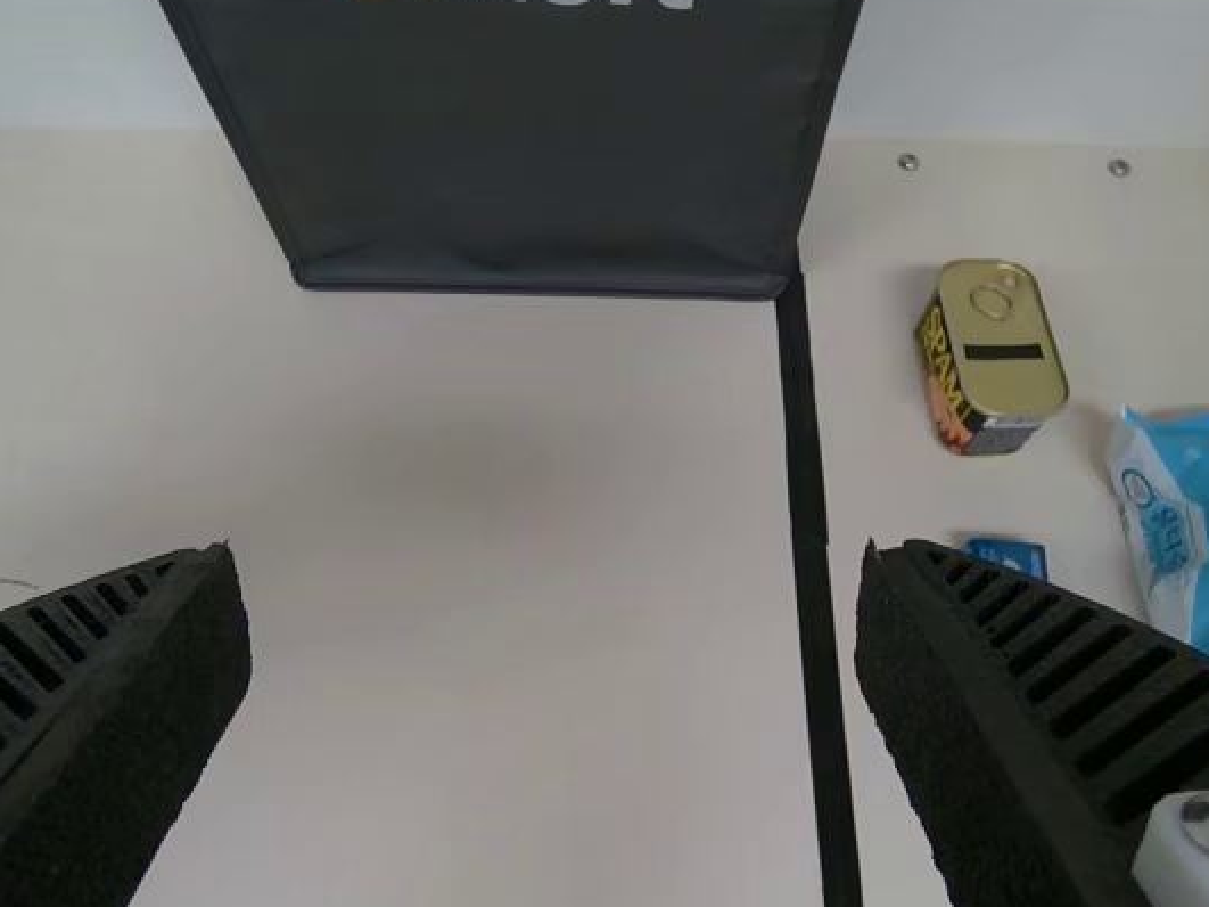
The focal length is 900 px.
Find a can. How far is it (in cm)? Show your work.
Pixel: (996, 381)
Endpoints: (957, 261), (1015, 450)
Size in pixels = sqrt((1015 - 957)**2 + (450 - 261)**2) = 198 px
Physical size ~ 11.1 cm
Depth = focal length * physical size / size in pixels = 900 * 11.1 / 198 = 50.5 cm
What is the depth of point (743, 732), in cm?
42.9
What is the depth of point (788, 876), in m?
0.403
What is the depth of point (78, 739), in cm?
7.8
